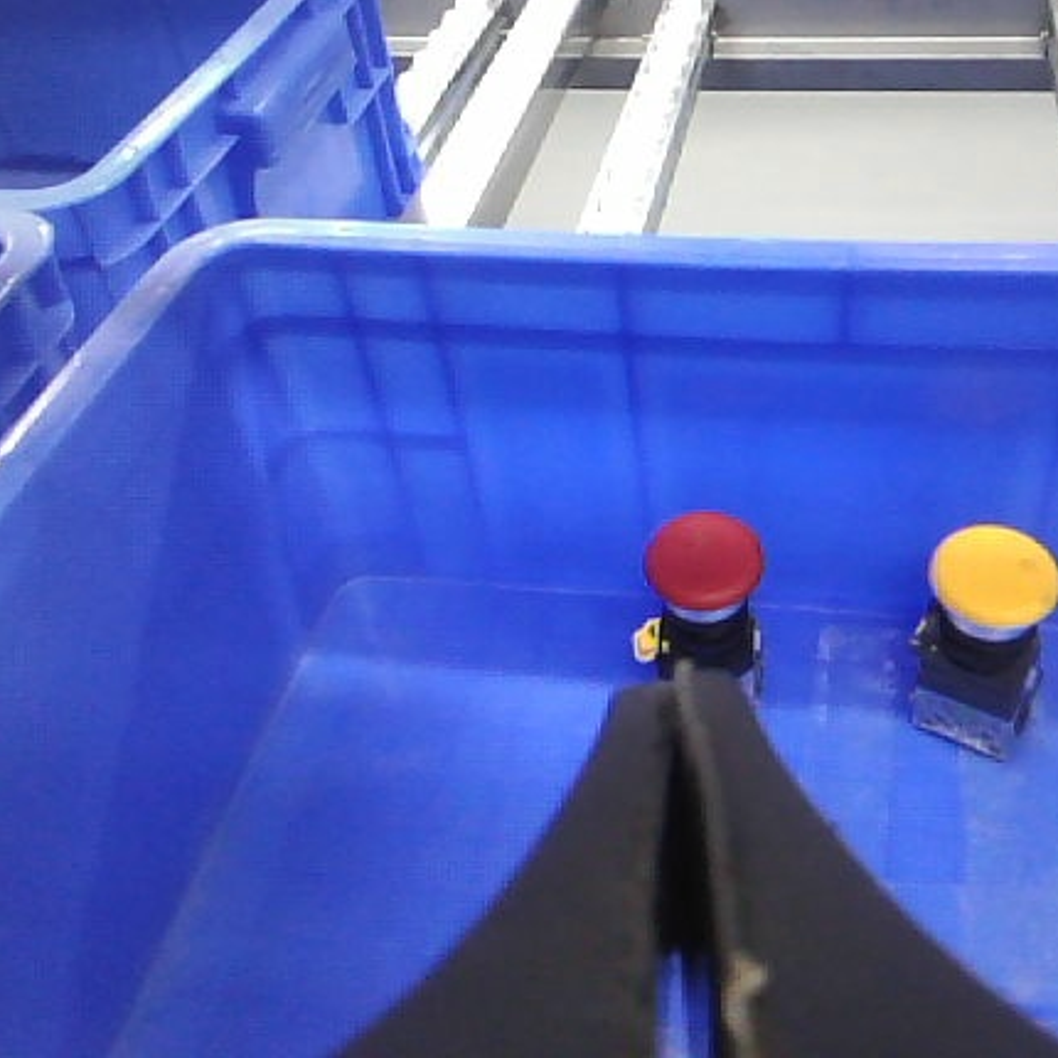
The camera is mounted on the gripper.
In camera coordinates, the yellow button at [992, 576] has a depth of 35.8 centimetres.
The span of the red button at [702, 559] from edge to edge is 3.6 centimetres.
The vector from the yellow button at [992, 576] to the red button at [702, 559] has a length of 8.7 centimetres.
